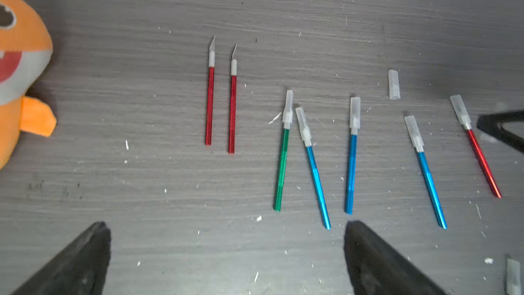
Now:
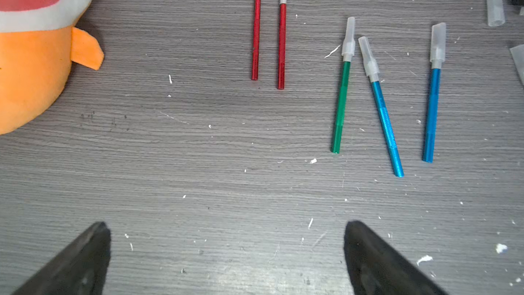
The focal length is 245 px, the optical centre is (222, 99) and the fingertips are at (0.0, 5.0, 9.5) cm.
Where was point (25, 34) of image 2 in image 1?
out of view
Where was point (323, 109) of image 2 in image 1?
[267, 171]
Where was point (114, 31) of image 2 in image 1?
[68, 95]
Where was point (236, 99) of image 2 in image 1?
[190, 163]
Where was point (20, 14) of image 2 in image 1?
out of view
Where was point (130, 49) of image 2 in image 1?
[86, 114]
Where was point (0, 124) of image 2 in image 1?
out of view
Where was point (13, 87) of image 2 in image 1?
out of view
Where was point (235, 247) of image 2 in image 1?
out of view
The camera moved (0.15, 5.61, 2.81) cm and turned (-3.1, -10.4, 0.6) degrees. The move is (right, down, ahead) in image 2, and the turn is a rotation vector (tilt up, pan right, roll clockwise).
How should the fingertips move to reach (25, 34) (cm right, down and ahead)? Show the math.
Match in image 1: out of view, so can't triangulate
Depth ≈ 22.4 cm
Right of the camera ≈ -18.2 cm
Down from the camera ≈ -5.6 cm
Offset = (right, down, depth) − fingertips = (-18.2, -5.6, 22.4) − (0.0, 5.0, 9.5) = (-18.2, -10.6, 12.9) cm
Between the fingers? no
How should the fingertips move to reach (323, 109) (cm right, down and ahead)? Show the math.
Match in image 1: (267, 171)
Lens distortion: small, but non-square pixels can throw off triangulation
Depth ≈ 26.7 cm
Right of the camera = (x − centre x) × depth / focal length = (323 − 222) × 26.7 / 245 = 11.0 cm
Down from the camera = (y − centre y) × depth / focal length = (109 − 99) × 26.7 / 245 = 1.1 cm
Offset = (right, down, depth) − fingertips = (11.0, 1.1, 26.7) − (0.0, 5.0, 9.5) = (11.0, -3.9, 17.2) cm
Between the fingers? no
